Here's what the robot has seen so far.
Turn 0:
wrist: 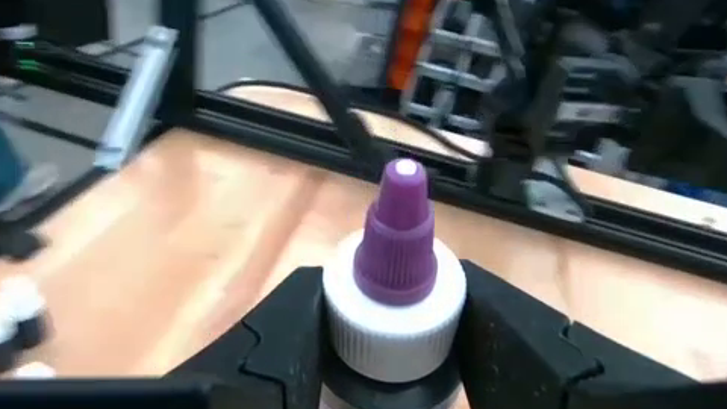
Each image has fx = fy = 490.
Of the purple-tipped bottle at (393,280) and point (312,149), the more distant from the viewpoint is point (312,149).
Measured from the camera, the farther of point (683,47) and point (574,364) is point (683,47).
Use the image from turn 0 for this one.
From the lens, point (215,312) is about 33.5 centimeters away.
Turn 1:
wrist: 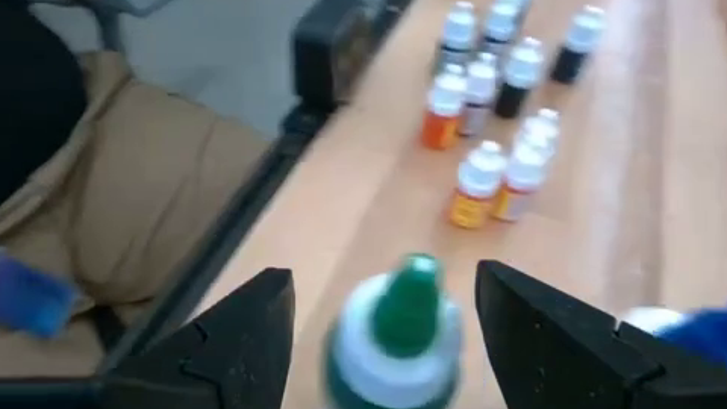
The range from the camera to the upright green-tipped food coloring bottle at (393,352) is 10.2 centimeters.
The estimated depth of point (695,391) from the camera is 5.3 centimeters.
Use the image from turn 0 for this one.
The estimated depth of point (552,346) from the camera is 6.9 centimeters.
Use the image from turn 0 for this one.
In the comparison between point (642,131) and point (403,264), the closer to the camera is point (403,264).
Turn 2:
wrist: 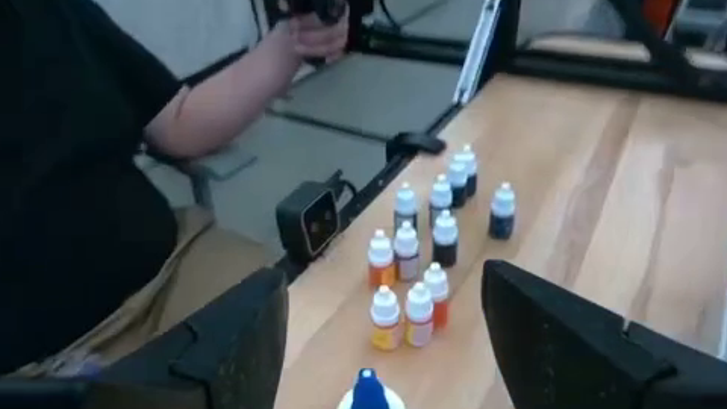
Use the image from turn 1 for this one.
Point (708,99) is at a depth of 32.7 centimeters.
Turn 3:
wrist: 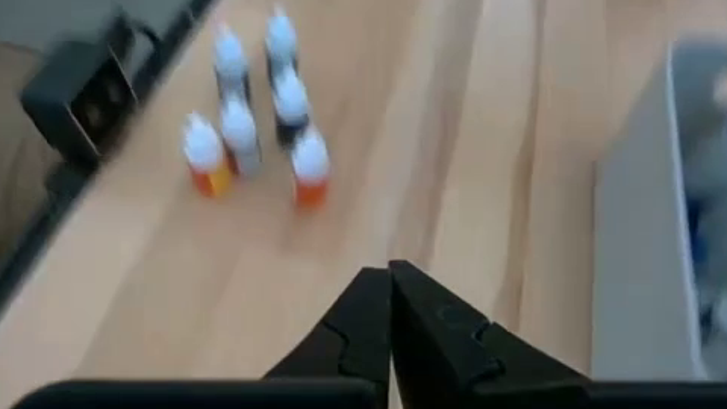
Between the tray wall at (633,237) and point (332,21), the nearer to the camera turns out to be the tray wall at (633,237).
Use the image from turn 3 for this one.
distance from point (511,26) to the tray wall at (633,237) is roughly 20.0 centimeters
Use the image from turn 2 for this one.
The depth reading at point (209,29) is 224.4 centimeters.
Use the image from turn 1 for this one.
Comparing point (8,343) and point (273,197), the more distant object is point (8,343).
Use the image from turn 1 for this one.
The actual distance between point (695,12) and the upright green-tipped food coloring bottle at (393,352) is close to 43.1 centimeters.
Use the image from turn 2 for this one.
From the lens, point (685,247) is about 39.1 centimeters away.
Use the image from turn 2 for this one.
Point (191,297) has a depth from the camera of 65.5 centimeters.
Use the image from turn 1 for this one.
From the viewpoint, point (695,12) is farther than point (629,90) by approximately 7.0 centimeters.
